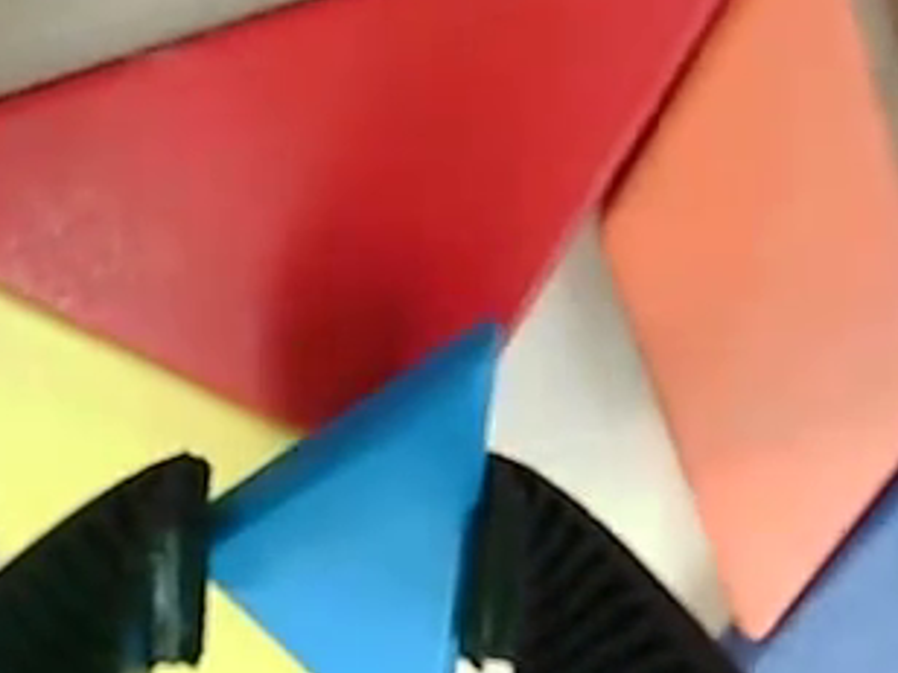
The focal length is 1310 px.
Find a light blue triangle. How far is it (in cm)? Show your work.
Pixel: (362, 546)
Endpoints: (212, 520), (466, 556)
Apparent size = sqrt((466 - 212)^2 + (556 - 520)^2) = 257 px
Physical size: about 2.2 cm
Depth = focal length * physical size / apparent size = 1310 * 2.2 / 257 = 11.2 cm
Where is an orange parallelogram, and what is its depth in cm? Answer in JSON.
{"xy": [785, 257], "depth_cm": 11.5}
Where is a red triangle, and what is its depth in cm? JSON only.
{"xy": [307, 170], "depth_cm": 11.7}
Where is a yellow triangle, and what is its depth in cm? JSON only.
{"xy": [27, 386], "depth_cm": 13.5}
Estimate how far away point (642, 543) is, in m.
0.14
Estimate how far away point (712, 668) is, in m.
0.09
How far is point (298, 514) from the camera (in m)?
0.11
